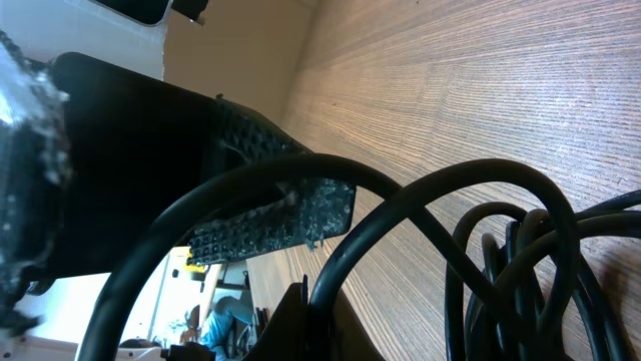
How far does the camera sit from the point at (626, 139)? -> 151 millimetres
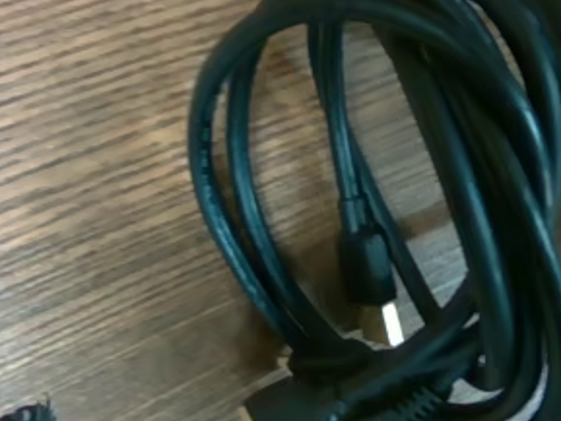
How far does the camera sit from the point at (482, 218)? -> 105 millimetres
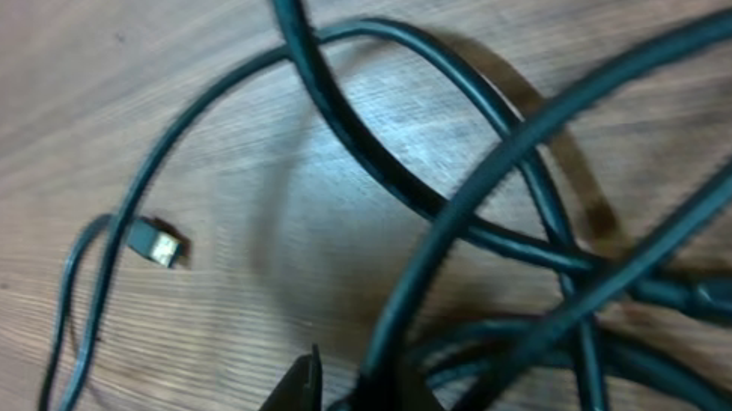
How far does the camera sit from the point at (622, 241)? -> 107 millimetres
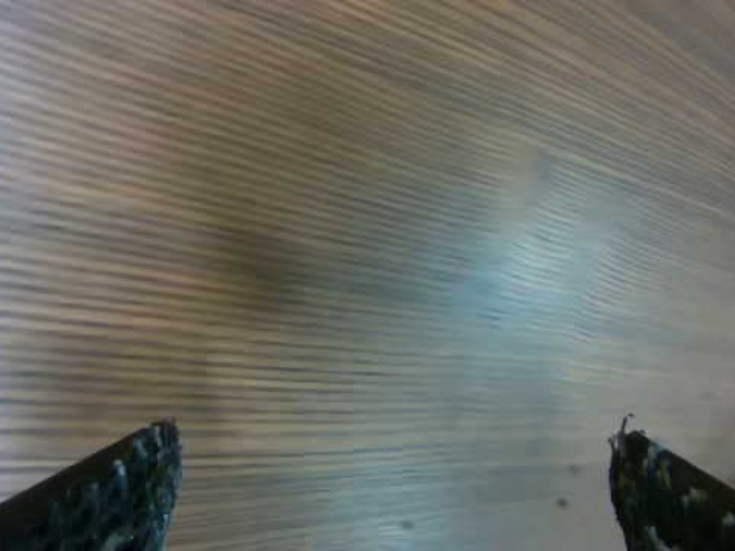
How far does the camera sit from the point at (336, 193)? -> 118 millimetres
